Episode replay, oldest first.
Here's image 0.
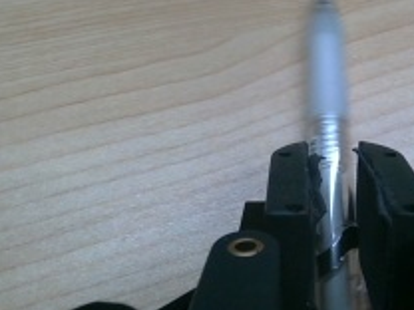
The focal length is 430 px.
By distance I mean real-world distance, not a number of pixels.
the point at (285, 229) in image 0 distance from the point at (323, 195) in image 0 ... 2.5cm
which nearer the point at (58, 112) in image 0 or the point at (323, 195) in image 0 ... the point at (323, 195) in image 0
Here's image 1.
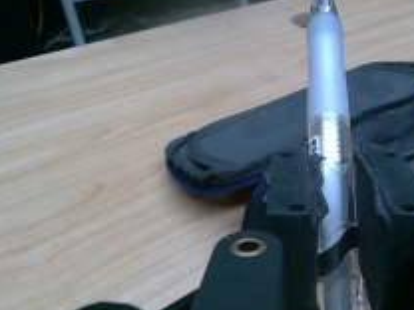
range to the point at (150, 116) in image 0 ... 13.3cm
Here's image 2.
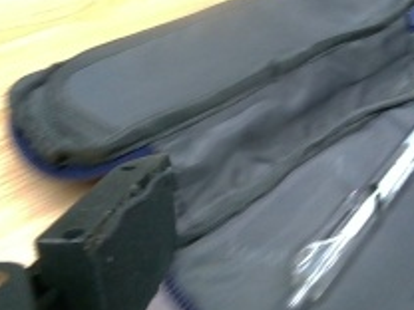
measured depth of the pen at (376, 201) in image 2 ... 18.7cm
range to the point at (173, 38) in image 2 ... 24.2cm
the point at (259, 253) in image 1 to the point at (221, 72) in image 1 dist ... 38.0cm
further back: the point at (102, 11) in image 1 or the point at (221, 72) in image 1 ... the point at (102, 11) in image 1
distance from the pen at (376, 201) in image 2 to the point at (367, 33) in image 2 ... 8.7cm
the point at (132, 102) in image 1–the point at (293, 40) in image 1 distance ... 19.5cm
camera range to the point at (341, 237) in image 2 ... 17.9cm
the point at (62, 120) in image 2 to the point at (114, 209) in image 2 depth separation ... 11.4cm
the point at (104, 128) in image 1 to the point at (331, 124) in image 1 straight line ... 29.2cm
